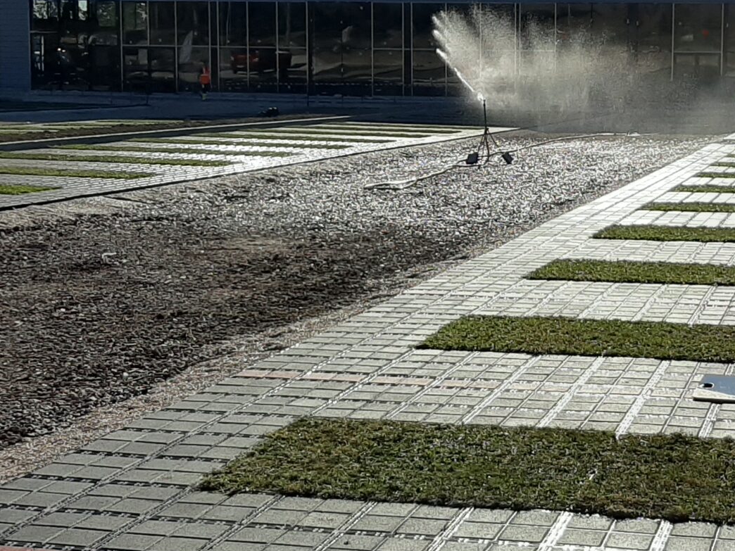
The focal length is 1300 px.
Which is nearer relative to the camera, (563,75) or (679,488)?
(679,488)

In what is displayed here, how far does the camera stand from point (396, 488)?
223 inches

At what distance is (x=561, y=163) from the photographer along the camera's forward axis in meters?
23.4

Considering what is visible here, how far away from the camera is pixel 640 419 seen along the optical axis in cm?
665

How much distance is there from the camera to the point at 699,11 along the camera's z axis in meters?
42.0

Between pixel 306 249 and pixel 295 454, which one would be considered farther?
pixel 306 249

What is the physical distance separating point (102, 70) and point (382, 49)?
11378mm

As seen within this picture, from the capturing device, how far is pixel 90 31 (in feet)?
166

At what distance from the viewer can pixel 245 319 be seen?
9839 mm

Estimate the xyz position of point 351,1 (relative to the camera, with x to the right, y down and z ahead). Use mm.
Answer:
(-576, -9823, 46498)

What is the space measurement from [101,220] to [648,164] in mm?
11257

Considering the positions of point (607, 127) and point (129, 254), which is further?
point (607, 127)

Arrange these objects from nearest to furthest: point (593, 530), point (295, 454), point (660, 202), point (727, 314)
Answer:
point (593, 530) → point (295, 454) → point (727, 314) → point (660, 202)

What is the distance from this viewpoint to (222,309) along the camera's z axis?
402 inches

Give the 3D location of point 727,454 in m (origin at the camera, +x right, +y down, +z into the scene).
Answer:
(1.68, 0.85, 6.00)

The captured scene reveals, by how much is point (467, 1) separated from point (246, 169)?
25.6 metres

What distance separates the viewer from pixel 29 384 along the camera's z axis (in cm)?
808

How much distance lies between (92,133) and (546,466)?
24.9 m

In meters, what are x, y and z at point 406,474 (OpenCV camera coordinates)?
(0.18, 0.87, 5.84)

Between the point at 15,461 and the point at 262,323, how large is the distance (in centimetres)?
331

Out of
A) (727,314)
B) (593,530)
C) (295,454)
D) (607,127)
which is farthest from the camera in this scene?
(607,127)

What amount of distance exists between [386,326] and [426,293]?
137 cm

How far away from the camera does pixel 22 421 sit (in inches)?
286
